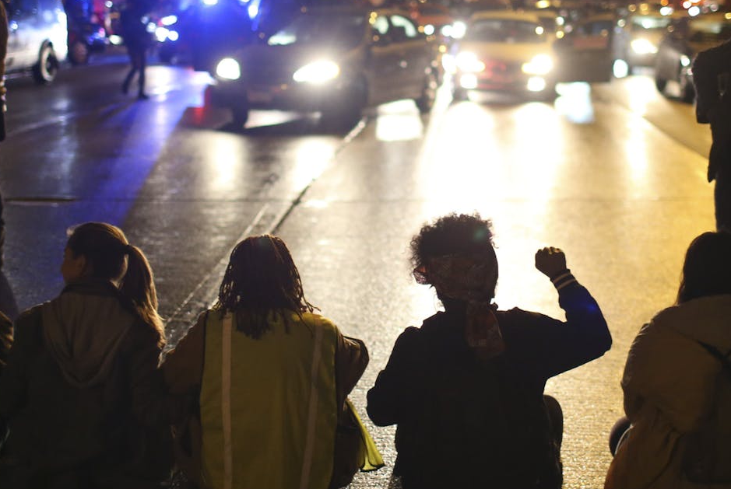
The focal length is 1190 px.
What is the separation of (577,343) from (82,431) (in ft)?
5.65

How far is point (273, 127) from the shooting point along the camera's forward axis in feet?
56.5

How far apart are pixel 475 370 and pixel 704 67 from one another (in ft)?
7.78

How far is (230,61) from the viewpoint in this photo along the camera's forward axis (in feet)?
56.1

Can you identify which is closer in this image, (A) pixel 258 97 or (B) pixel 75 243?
(B) pixel 75 243

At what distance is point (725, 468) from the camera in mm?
3467

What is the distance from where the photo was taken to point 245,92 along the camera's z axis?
1677 centimetres

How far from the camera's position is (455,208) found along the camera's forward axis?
10.2m

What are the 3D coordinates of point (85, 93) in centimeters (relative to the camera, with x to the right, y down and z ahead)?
(-534, -288, 2258)

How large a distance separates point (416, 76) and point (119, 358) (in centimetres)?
1557

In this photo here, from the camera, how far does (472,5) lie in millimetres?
71278

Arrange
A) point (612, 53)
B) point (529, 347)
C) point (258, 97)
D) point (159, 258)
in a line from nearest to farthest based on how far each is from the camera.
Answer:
point (529, 347), point (159, 258), point (258, 97), point (612, 53)

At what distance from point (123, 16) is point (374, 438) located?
17.2 metres

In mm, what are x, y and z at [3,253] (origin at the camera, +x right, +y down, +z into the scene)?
(-2543, 60, 8339)

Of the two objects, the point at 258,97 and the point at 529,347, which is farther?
the point at 258,97

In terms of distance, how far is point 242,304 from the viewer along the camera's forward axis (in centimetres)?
383

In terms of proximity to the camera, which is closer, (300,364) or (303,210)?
(300,364)

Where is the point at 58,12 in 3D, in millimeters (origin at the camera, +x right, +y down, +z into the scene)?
(-6711, -5076, 25908)

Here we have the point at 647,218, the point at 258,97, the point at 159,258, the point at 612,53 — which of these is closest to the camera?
the point at 159,258

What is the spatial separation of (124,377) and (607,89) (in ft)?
70.3

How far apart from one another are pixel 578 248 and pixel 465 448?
502 centimetres

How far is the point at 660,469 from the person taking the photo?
3583 mm

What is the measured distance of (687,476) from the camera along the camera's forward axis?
353cm
